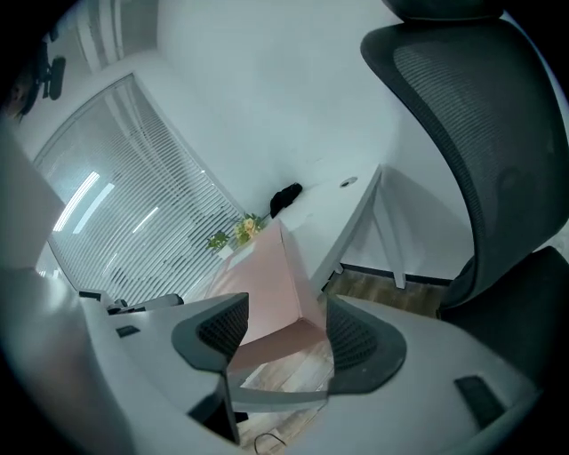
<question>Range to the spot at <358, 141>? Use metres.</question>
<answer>Roughly 0.38 metres.</answer>
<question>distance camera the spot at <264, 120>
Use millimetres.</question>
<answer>Roughly 533 millimetres.</answer>
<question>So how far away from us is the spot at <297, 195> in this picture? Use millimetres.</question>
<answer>Roughly 725 millimetres.</answer>
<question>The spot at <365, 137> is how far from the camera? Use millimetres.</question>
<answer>Roughly 349 millimetres.</answer>
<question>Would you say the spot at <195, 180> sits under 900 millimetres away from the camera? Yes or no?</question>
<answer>Yes.</answer>
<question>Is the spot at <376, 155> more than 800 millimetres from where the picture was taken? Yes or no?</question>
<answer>No.</answer>
